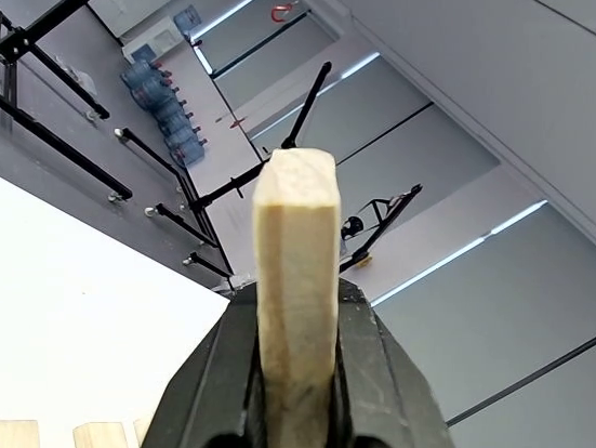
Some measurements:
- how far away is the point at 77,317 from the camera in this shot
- 0.359 m
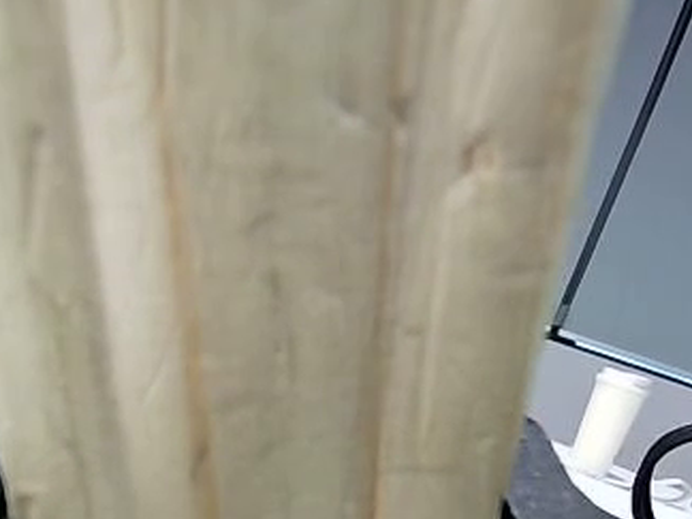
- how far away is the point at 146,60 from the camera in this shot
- 0.046 m
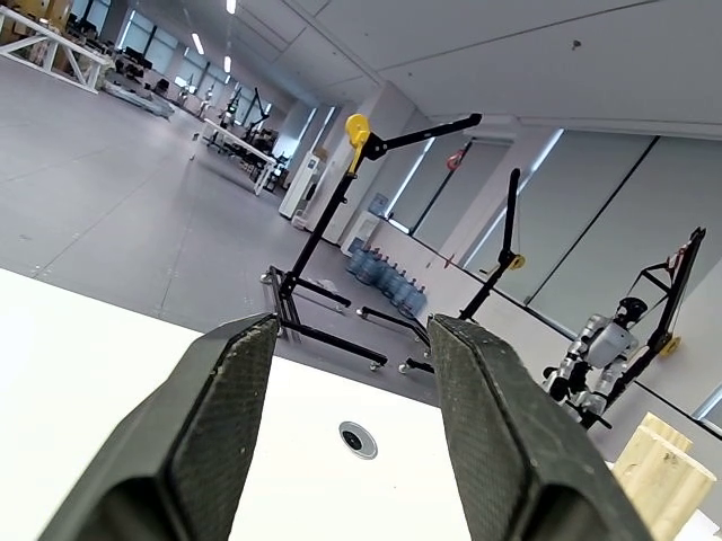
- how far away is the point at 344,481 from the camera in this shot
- 0.366 m
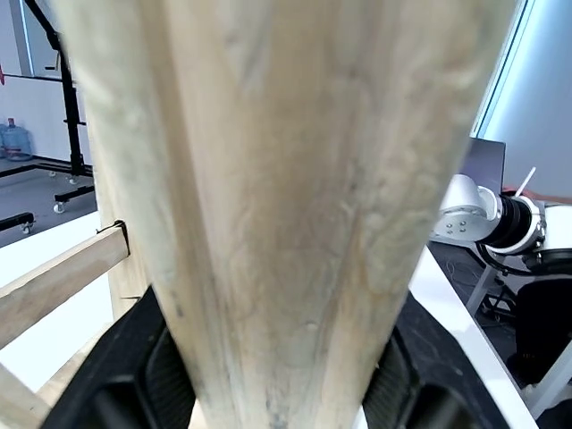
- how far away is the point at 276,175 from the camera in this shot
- 0.054 m
